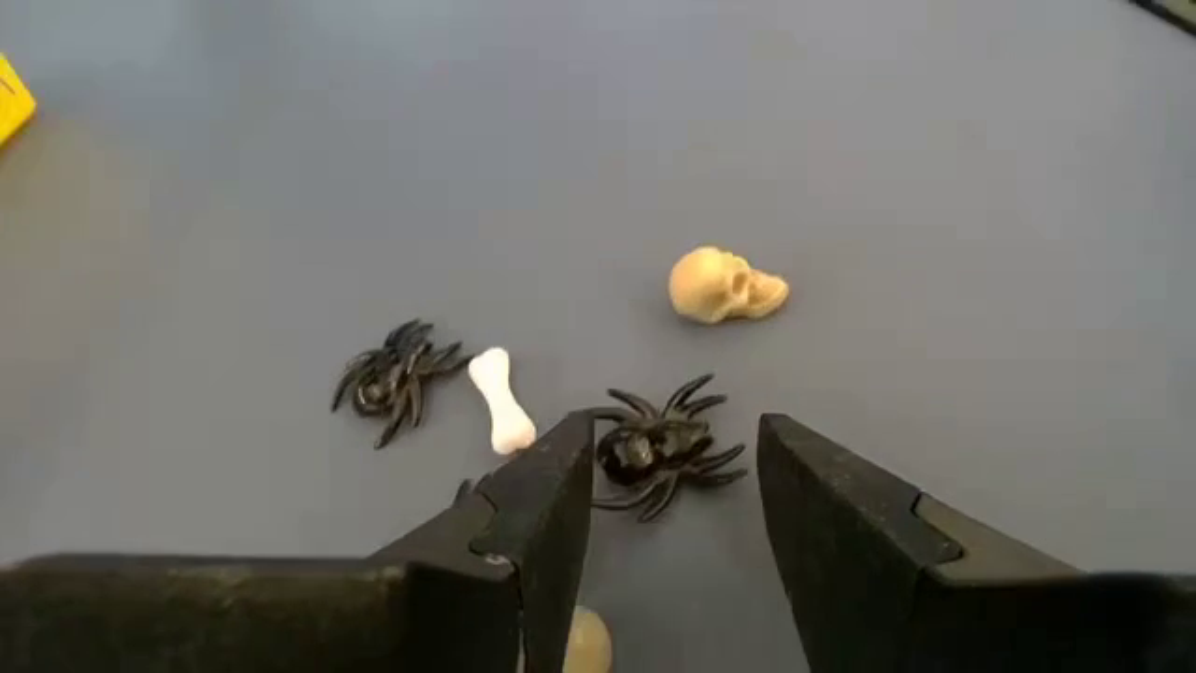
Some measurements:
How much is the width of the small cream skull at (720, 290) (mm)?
14 mm
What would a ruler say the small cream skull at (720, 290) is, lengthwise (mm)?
26 mm
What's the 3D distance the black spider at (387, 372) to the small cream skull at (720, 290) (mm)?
78 mm
